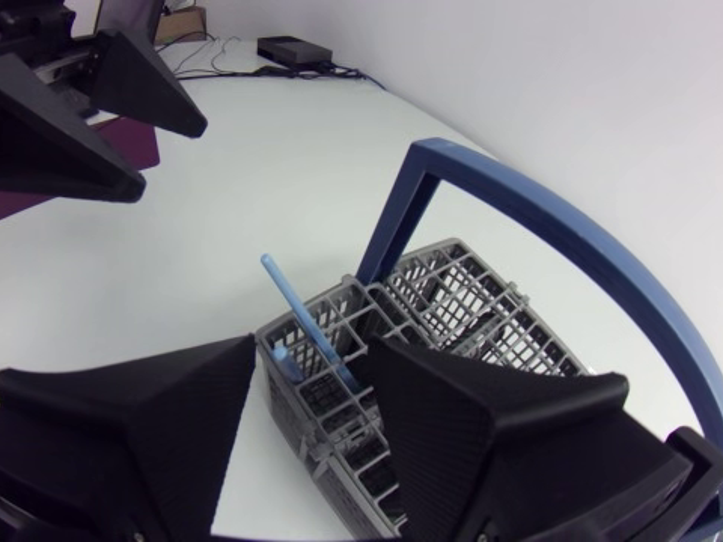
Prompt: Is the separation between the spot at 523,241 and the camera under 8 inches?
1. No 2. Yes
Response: 1

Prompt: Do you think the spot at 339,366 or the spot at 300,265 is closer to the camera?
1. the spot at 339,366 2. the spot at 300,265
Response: 1

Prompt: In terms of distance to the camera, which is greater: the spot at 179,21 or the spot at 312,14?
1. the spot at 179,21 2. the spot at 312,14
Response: 1

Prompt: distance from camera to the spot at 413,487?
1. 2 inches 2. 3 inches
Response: 2

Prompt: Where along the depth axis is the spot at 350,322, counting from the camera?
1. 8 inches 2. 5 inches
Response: 1

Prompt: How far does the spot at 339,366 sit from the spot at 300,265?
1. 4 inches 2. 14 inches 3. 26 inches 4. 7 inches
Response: 4

